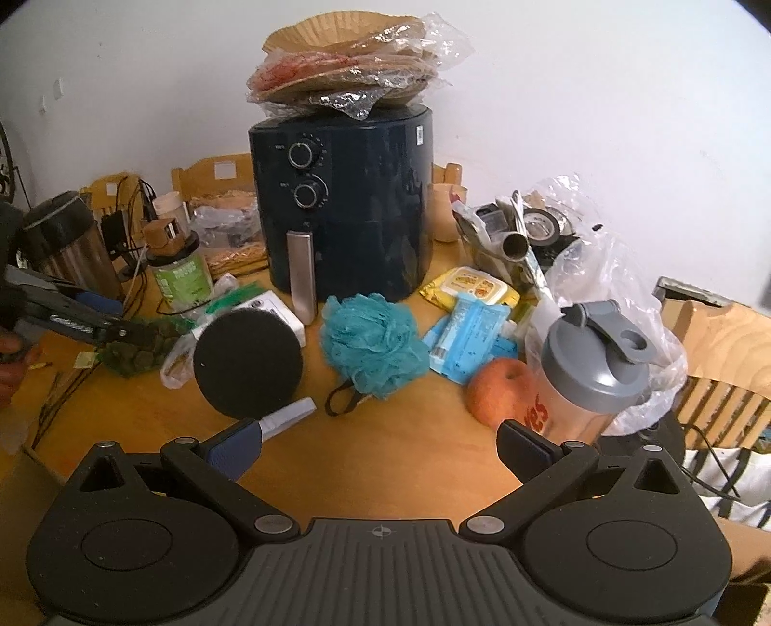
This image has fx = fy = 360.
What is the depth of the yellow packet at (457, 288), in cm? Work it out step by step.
True span ≈ 14.3 cm
Edge pixels: (419, 291), (510, 285)
Span in the image = sqrt((510 - 419)^2 + (291 - 285)^2) = 91 px
Distance from the camera = focal length * true span / span in the image = 360 * 14.3 / 91 = 56.6 cm
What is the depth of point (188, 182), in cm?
87.4
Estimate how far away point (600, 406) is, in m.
0.22
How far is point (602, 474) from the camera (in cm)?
7.5
